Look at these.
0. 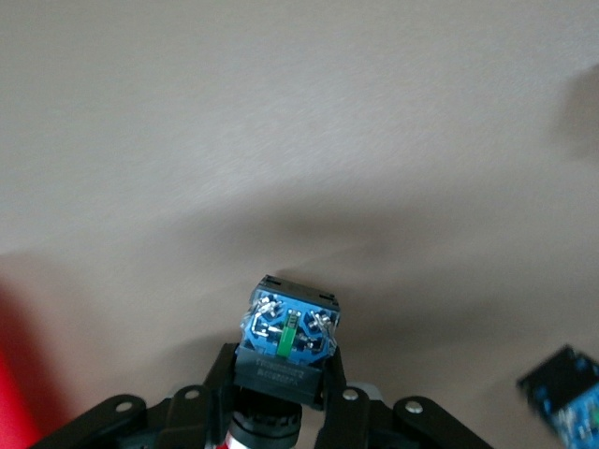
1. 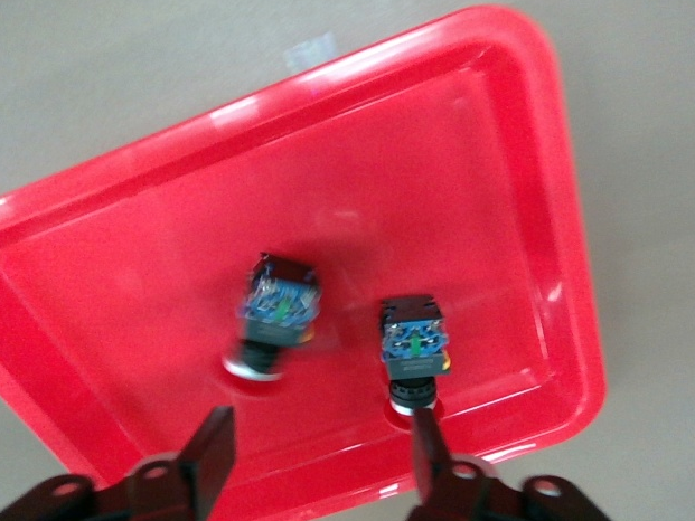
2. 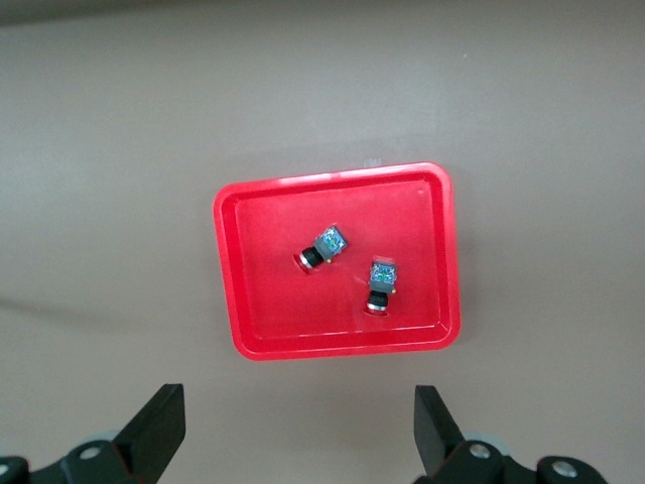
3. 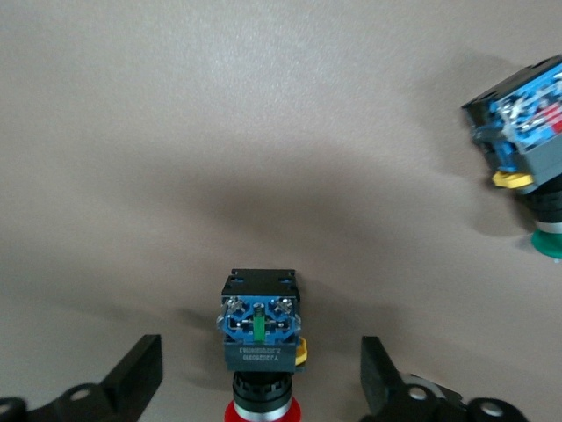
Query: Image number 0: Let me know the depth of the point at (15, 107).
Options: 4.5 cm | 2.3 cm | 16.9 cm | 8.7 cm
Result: 16.9 cm
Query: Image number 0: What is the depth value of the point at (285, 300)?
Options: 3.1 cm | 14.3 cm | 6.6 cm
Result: 14.3 cm
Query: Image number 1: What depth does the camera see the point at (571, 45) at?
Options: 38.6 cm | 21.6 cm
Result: 21.6 cm
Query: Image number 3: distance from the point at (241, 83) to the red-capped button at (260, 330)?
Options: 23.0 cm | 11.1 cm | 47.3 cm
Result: 11.1 cm
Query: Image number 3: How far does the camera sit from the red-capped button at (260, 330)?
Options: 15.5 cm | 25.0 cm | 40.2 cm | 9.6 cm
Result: 15.5 cm
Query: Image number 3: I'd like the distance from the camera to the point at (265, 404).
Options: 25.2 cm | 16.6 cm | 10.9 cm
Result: 16.6 cm
